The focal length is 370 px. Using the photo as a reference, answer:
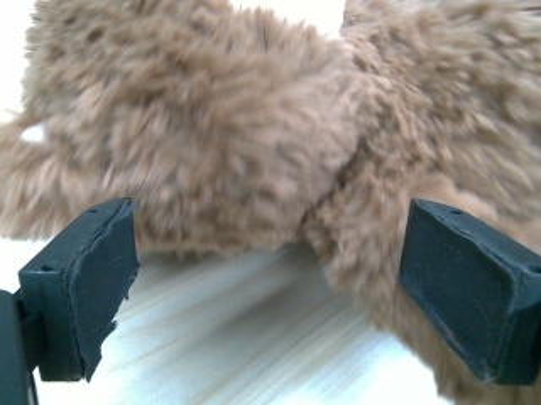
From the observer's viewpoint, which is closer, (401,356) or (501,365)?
(501,365)

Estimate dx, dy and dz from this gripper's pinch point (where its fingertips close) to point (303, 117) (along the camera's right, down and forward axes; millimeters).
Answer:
(11, -35, 4)

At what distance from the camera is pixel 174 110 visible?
110mm

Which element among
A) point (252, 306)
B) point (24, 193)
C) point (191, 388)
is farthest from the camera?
point (252, 306)

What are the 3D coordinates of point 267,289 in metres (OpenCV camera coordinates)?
(-0.002, 0.041, 0.173)

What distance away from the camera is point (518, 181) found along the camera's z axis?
4.42 inches

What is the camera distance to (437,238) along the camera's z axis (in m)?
0.08

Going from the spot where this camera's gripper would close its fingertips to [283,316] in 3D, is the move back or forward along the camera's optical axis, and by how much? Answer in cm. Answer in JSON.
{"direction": "forward", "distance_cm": 5.4}

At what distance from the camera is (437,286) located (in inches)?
3.20

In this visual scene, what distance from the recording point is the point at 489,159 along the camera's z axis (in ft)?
0.38

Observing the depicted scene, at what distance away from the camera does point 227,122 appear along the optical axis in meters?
0.11

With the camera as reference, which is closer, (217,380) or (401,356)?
(217,380)

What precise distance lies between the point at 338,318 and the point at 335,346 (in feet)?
0.04

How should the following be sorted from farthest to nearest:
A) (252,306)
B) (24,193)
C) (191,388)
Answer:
(252,306) > (191,388) > (24,193)

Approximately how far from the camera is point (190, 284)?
166 mm

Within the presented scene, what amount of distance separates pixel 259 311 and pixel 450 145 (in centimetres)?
10.2

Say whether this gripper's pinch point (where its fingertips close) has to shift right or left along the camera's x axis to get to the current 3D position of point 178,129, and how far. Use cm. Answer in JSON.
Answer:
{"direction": "left", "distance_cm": 2.7}

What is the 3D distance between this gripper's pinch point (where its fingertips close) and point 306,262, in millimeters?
75

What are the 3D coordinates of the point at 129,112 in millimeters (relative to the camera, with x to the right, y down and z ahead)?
(-44, -28, 110)

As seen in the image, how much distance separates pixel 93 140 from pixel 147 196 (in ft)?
0.08

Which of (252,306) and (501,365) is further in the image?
(252,306)

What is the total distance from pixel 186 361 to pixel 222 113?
0.341 ft

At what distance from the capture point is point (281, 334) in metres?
0.16

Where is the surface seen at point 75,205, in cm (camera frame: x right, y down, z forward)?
(-6.1, 0.1, 10.9)

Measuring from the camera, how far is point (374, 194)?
0.12 meters

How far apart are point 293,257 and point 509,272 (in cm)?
12.2
